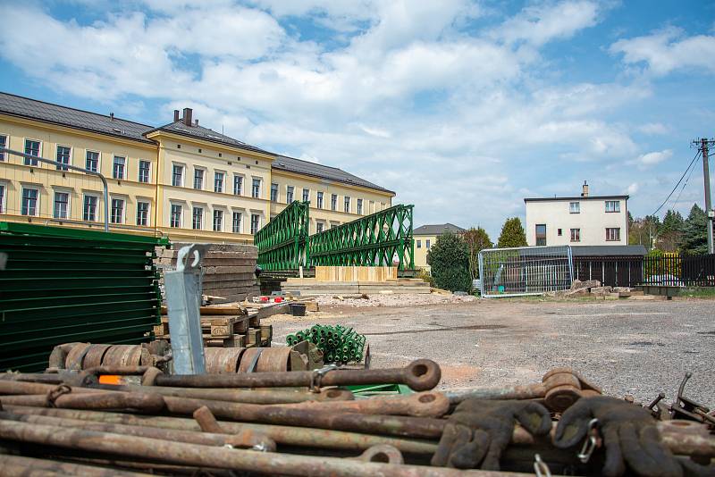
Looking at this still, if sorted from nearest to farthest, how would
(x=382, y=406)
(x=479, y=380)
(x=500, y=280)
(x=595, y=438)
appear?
(x=595, y=438), (x=382, y=406), (x=479, y=380), (x=500, y=280)

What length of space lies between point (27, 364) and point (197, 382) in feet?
10.3

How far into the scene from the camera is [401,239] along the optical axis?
2769 cm

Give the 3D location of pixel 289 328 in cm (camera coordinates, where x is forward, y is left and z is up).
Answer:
(1322, 168, -221)

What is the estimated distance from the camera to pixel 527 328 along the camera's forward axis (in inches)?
509

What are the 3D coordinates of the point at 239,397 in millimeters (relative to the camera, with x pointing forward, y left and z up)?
(2301, 503, -678)

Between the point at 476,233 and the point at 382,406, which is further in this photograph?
the point at 476,233

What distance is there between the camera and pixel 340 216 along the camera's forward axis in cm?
6391

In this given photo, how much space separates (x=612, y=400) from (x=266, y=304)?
12.4 metres

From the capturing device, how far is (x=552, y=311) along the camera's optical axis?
17.9 metres

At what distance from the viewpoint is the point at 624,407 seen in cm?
182

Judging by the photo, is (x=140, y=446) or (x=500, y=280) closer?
(x=140, y=446)

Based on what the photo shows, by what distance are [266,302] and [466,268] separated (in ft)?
92.4

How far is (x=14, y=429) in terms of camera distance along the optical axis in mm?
2199

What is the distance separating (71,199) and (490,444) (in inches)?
1850

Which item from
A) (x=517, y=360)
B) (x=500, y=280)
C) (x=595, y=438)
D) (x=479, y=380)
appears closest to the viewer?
(x=595, y=438)

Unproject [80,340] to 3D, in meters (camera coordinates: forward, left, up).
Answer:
(5.35, 2.75, -1.02)

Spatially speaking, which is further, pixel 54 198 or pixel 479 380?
pixel 54 198

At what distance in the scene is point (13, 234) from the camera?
4.76m

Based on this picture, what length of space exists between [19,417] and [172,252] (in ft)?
40.2

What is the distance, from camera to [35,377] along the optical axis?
2.82 m

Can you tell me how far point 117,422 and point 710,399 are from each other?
5.89 metres

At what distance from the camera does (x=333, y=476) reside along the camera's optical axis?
1733mm
